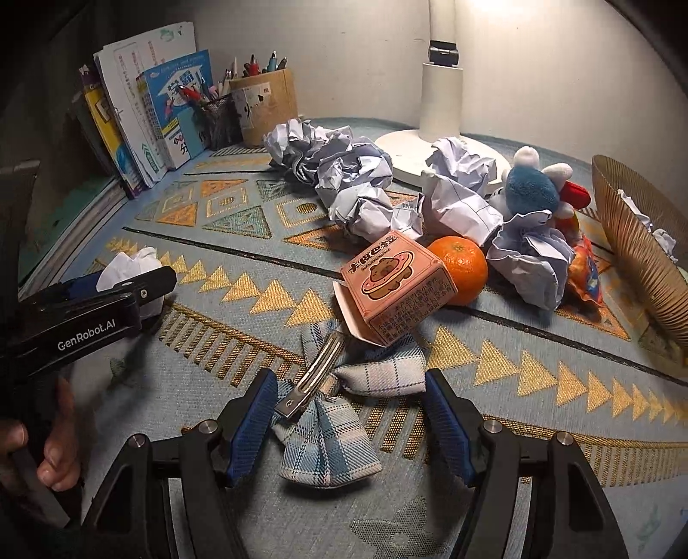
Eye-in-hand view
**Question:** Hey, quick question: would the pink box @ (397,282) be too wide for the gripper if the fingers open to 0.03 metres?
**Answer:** yes

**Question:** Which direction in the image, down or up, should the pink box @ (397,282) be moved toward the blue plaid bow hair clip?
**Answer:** down

